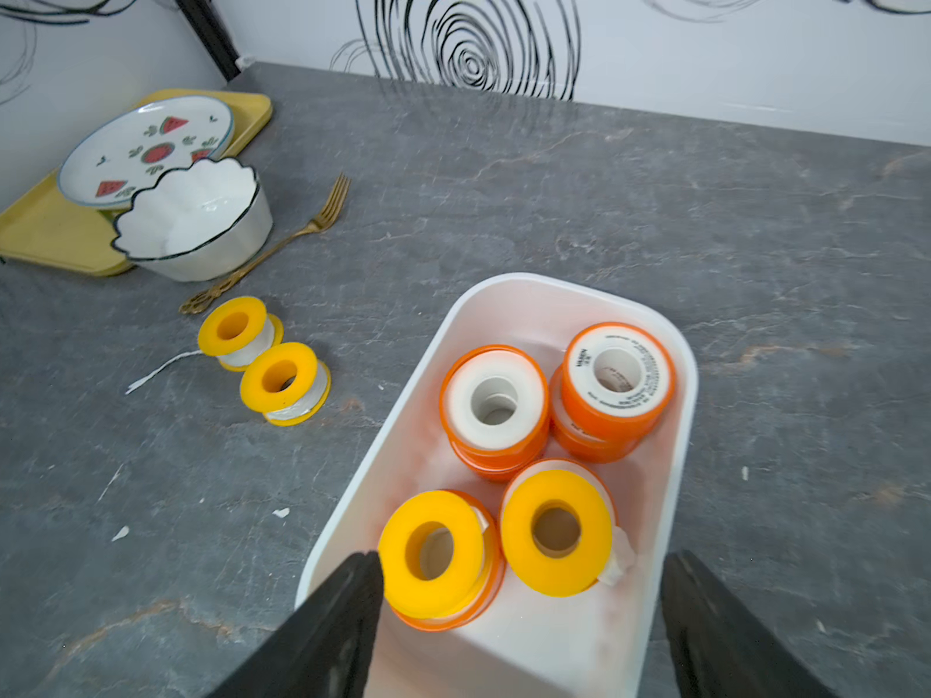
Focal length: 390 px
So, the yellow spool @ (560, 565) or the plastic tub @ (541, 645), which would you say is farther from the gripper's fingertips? plastic tub
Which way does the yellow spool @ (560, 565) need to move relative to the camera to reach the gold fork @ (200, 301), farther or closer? farther
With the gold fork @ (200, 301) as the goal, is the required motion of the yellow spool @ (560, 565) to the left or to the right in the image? left
